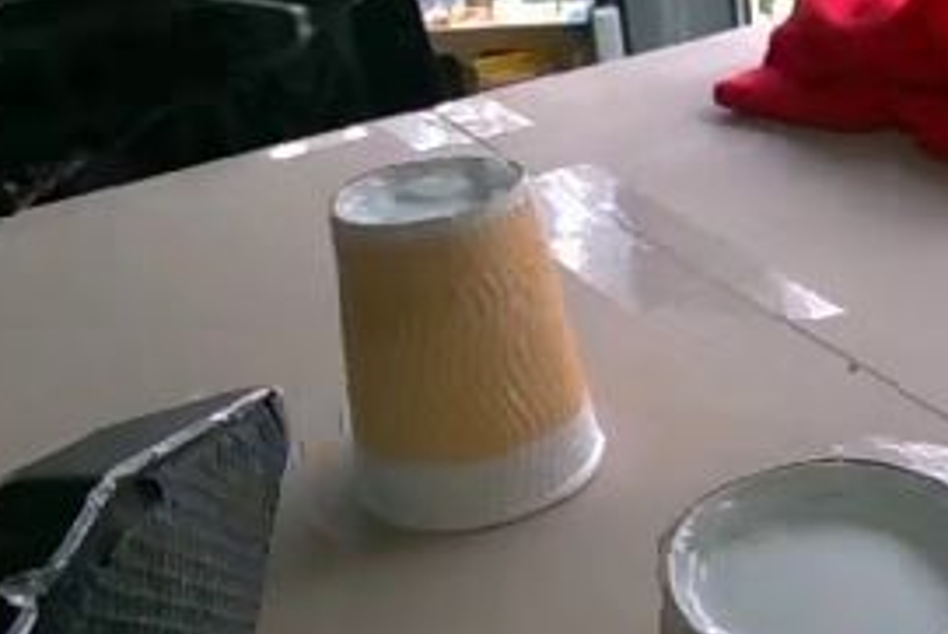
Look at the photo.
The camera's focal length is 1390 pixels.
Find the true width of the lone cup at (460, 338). Approx. 6.0 centimetres
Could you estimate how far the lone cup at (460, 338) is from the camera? Approx. 35.5 centimetres
